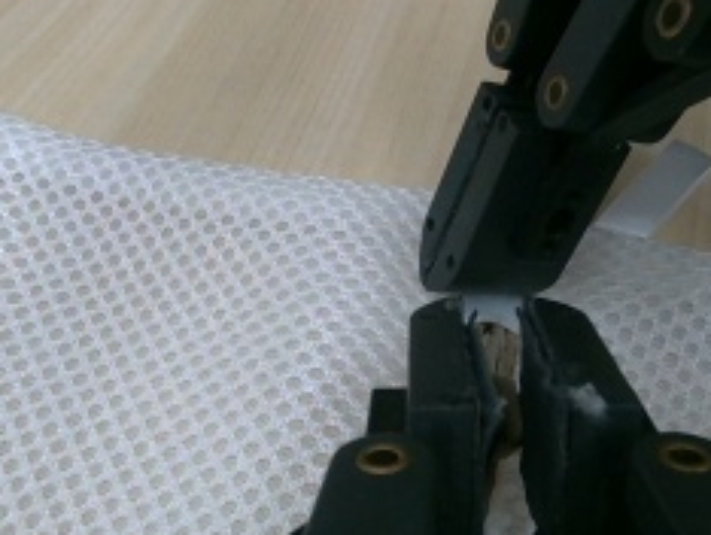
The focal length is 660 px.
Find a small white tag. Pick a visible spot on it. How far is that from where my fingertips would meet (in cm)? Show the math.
Where the fingertips would meet: pixel (496, 351), depth ~ 11.4 cm
Small white tag: pixel (648, 202), depth ~ 14.0 cm
Forward = object depth - fingertip depth = 14.0 - 11.4 = 2.6 cm
Right of the fingertips ~ 3.5 cm
Down from the fingertips ~ -3.0 cm
Straight-line distance = sqrt(forward**2 + right**2 + down**2) = sqrt(2.6**2 + 3.5**2 + (-3.0)**2) = 5.3 cm
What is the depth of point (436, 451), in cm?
7.5
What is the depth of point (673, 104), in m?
0.09
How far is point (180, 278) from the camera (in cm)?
13.5
